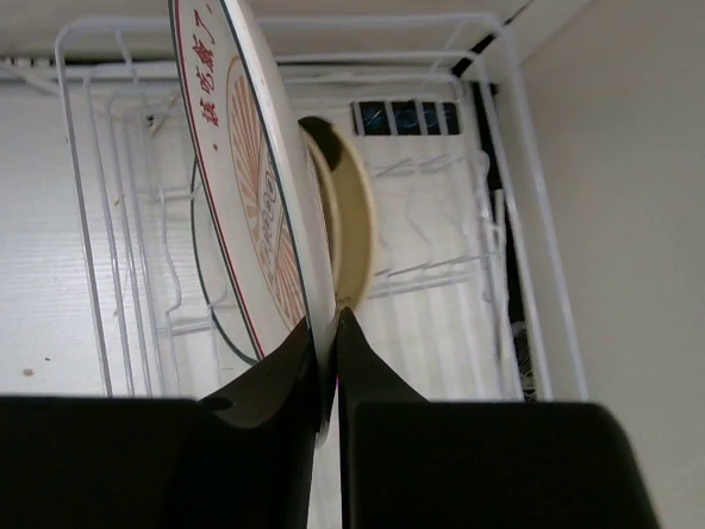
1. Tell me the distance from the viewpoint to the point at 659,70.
12.4 in
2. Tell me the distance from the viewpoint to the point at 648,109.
12.8 in
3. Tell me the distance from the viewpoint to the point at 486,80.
18.2 in
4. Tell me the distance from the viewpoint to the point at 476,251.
17.7 in
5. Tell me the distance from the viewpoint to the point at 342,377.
3.5 in
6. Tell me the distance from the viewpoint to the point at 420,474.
1.2 in
